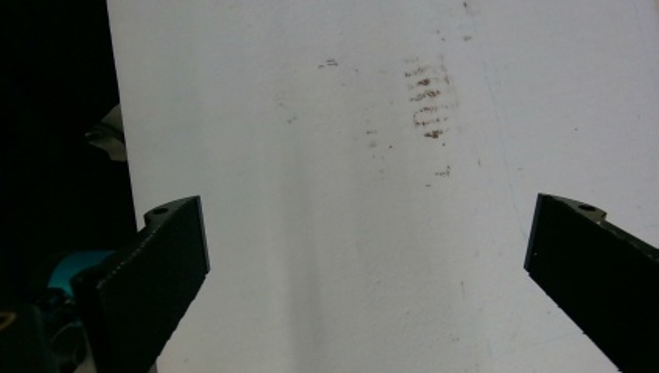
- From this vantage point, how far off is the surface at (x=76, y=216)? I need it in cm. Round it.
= 30
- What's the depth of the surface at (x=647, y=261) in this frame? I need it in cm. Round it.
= 6
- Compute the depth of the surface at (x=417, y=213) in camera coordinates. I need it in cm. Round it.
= 27
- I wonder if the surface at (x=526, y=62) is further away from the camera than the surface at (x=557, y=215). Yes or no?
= Yes
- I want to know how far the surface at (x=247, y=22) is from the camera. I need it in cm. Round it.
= 27
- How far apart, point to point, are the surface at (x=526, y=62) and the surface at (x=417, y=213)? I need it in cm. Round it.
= 17
